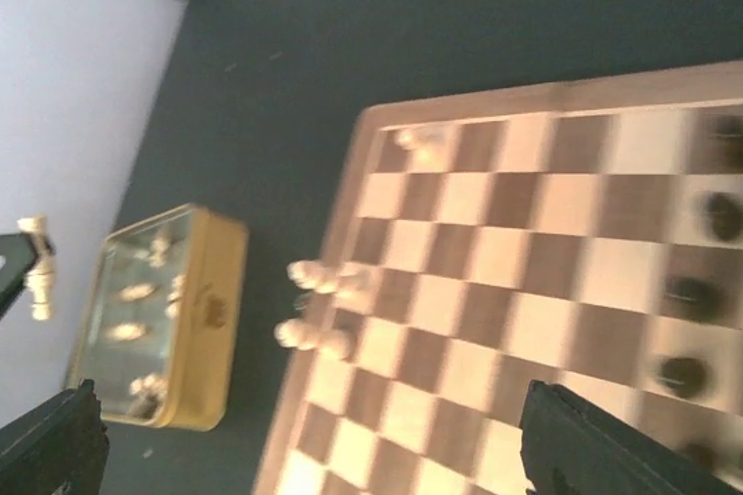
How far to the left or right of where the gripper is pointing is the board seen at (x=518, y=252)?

10.4 centimeters right or so.

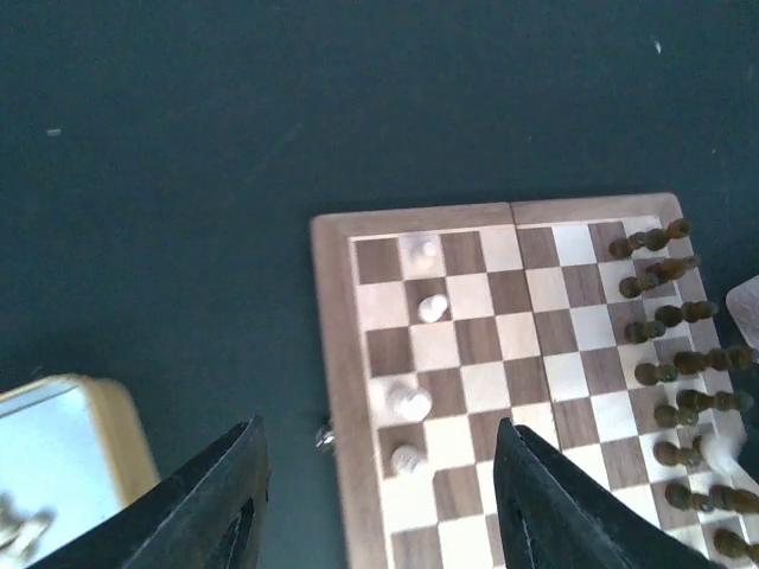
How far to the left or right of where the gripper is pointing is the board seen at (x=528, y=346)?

9.6 centimeters right or so.

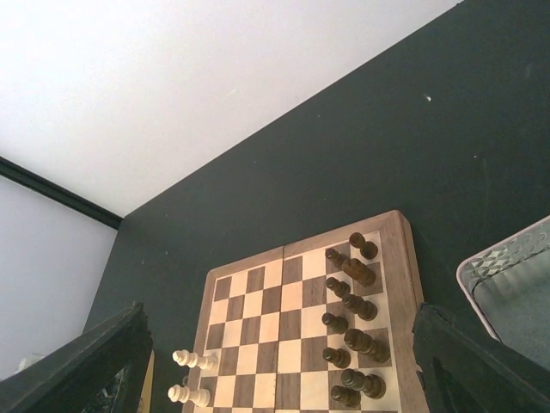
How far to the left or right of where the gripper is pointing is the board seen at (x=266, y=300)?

1.2 centimeters left or so.

